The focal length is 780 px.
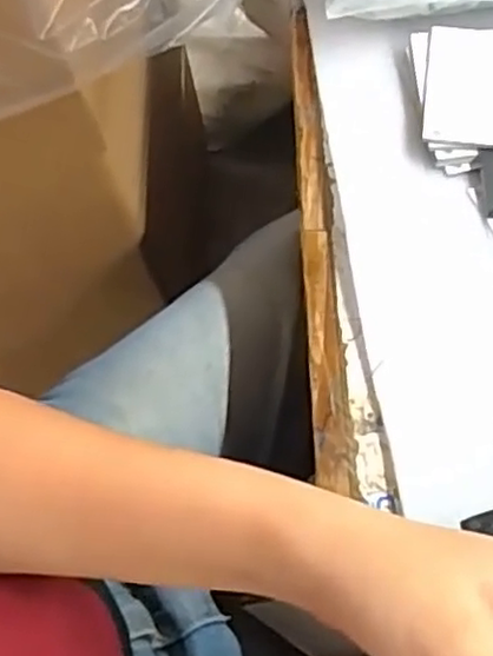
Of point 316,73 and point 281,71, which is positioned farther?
point 281,71

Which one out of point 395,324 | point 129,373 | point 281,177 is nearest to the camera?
point 395,324

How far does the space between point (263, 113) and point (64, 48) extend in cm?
88.9

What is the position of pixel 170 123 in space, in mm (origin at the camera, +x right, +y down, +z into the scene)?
(-122, -343, 1285)

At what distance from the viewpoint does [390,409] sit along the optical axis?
16.54 inches

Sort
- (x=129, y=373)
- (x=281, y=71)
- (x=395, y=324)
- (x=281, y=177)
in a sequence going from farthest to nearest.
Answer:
(x=281, y=177) → (x=281, y=71) → (x=129, y=373) → (x=395, y=324)

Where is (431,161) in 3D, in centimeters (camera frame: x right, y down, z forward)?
(12.0, -10.8, 48.4)

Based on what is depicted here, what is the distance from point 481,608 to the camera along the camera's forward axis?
0.798 feet

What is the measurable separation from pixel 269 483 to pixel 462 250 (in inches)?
8.89

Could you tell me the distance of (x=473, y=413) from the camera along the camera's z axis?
0.413m

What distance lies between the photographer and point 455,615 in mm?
238

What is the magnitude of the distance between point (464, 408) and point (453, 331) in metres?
0.045

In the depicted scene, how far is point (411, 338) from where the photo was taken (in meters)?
0.437

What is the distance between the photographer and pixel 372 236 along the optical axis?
0.473m

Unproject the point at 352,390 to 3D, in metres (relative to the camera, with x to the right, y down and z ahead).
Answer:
(0.060, 0.033, 0.432)

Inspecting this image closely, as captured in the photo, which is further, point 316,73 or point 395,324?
point 316,73

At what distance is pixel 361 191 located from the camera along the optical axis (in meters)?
0.489

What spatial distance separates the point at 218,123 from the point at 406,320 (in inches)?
39.37

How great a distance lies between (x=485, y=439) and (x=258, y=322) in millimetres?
198

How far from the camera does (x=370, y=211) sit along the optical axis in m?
0.481

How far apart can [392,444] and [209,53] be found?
994 mm

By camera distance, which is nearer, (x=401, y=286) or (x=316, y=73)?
(x=401, y=286)

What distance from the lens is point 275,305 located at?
0.554 meters
